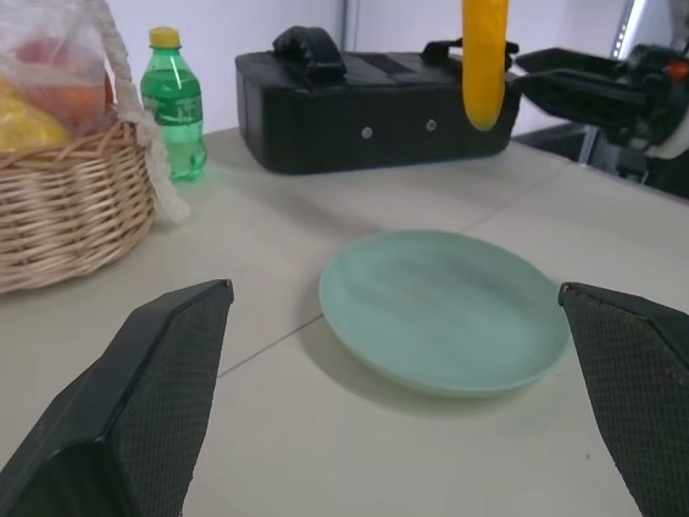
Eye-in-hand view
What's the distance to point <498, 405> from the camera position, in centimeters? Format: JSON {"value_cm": 30.8}
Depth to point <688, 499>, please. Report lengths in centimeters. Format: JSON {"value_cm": 6.4}
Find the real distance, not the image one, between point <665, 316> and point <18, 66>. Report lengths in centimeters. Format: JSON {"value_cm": 40.0}
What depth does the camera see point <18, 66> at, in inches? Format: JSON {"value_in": 13.0}
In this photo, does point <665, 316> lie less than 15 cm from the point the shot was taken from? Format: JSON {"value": true}
